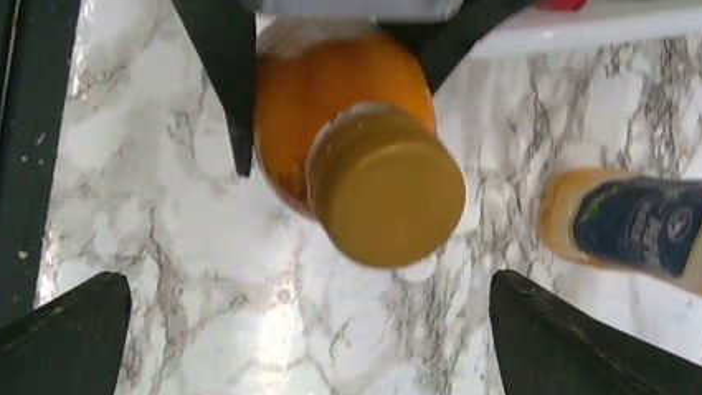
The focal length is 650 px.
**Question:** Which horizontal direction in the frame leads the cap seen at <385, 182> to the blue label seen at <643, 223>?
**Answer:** right

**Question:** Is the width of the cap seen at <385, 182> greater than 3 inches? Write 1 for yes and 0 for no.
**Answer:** 0

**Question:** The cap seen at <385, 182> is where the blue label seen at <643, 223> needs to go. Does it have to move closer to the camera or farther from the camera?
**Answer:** closer

